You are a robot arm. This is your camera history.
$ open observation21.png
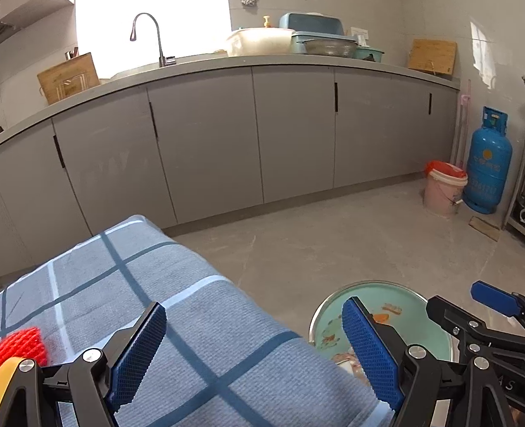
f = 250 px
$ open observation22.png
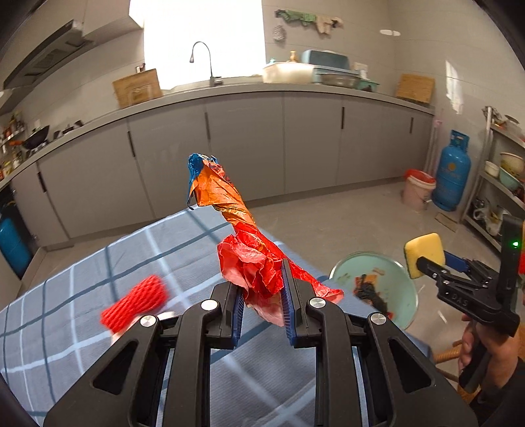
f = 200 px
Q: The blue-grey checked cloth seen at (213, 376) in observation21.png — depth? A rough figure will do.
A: Along the camera's viewing axis, the blue-grey checked cloth seen at (213, 376) in observation21.png is 167 millimetres out.
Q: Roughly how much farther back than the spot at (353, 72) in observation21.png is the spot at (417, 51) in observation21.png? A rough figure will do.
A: Subtracting the depth of the spot at (353, 72) in observation21.png from that of the spot at (417, 51) in observation21.png gives 437 millimetres.
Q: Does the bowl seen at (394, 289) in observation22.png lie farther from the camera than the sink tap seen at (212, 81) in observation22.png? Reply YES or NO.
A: NO
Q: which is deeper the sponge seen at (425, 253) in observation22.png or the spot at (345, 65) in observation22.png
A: For the sponge seen at (425, 253) in observation22.png versus the spot at (345, 65) in observation22.png, the deeper object is the spot at (345, 65) in observation22.png.
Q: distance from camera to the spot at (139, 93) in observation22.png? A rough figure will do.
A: The estimated depth of the spot at (139, 93) in observation22.png from the camera is 1052 millimetres.
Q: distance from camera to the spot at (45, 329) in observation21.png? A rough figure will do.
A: Looking through the camera, the spot at (45, 329) in observation21.png is about 191 millimetres away.
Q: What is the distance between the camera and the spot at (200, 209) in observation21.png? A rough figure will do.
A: The estimated depth of the spot at (200, 209) in observation21.png from the camera is 1160 millimetres.
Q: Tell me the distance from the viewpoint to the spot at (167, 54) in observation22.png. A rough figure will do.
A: From the look of it, the spot at (167, 54) in observation22.png is 1046 millimetres from the camera.
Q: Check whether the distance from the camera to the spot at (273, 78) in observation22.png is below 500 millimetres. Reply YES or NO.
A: NO
